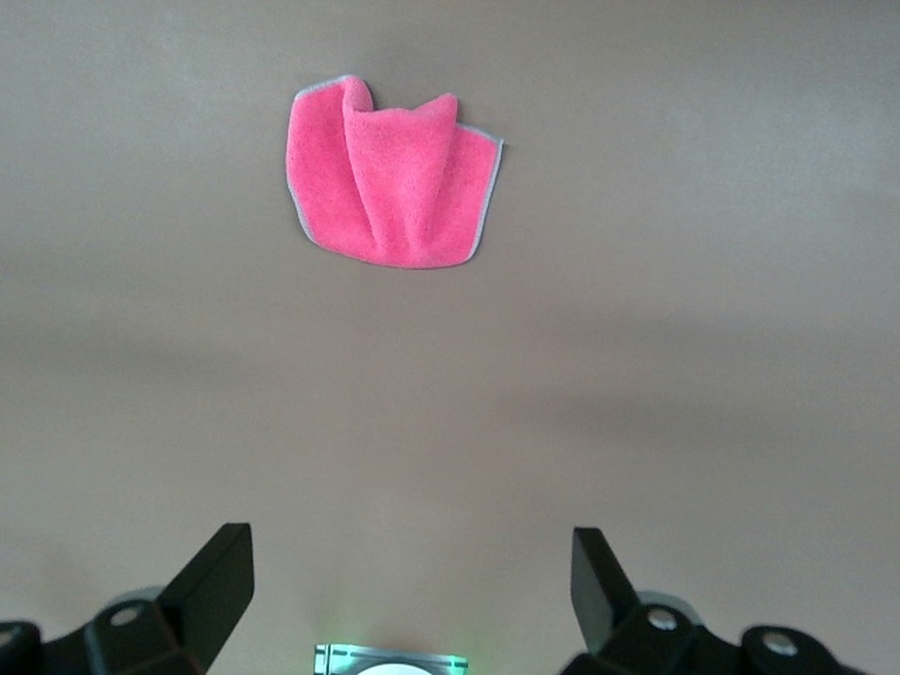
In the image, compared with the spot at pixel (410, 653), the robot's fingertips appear higher.
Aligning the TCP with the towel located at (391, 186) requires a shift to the left.
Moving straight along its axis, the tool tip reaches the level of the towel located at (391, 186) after 358 millimeters.
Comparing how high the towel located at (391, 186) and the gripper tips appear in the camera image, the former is higher.
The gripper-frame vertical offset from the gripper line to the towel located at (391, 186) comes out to 161 millimeters up.
